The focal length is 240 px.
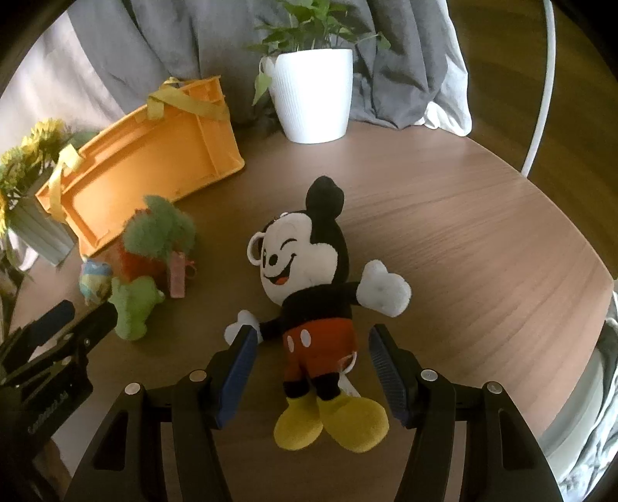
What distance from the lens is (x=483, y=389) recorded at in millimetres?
61

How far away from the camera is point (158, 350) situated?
0.154 metres

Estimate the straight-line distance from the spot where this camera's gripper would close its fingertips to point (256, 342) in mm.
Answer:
34

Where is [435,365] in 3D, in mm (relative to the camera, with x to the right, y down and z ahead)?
(81, 66, 133)

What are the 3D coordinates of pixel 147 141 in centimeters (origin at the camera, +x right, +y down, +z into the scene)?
(-18.9, -14.2, 19.6)

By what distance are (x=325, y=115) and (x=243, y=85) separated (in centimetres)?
18.3

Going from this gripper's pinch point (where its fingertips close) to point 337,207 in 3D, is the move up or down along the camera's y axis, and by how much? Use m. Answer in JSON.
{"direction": "up", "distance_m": 0.072}

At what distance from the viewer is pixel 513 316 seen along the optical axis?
141 millimetres

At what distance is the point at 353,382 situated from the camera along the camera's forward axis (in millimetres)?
134

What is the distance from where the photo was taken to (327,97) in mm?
273

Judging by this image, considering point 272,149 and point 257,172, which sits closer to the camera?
point 257,172

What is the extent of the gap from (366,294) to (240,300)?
111 millimetres

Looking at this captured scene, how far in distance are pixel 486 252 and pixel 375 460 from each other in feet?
0.648

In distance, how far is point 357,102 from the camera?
1.255 ft

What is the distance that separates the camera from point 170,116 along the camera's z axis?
18.8 centimetres

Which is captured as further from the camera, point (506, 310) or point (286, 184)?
point (286, 184)

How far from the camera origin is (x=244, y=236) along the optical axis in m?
0.221

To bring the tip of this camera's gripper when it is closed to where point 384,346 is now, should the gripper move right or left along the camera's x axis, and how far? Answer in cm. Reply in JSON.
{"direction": "right", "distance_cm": 2.9}

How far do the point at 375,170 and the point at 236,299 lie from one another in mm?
221

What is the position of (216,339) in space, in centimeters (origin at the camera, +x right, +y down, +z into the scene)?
(-7.1, 5.4, 15.9)

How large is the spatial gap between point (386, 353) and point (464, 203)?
22.7cm

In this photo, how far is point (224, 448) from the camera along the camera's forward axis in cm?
11.0

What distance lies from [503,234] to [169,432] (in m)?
0.350

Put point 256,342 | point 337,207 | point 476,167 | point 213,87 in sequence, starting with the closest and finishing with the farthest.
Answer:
point 256,342
point 337,207
point 213,87
point 476,167

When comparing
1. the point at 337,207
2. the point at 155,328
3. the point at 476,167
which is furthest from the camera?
the point at 476,167

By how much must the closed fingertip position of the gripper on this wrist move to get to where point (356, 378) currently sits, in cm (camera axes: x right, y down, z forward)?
(2.6, 3.4, 0.6)
